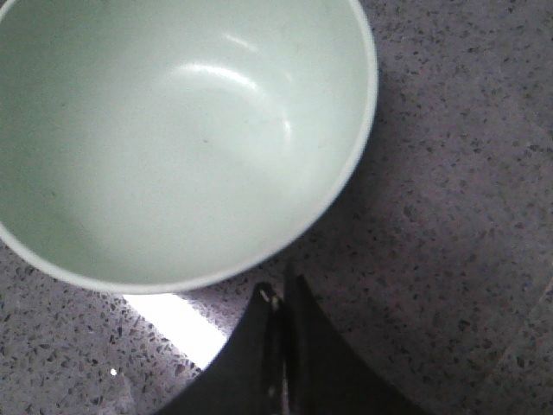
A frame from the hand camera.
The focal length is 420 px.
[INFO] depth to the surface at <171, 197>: 178 millimeters.
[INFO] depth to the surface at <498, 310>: 159 millimeters.
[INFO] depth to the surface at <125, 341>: 167 millimeters.
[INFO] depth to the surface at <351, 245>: 171 millimeters.
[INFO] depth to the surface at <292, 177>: 169 millimeters.
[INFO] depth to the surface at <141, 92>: 186 millimeters.
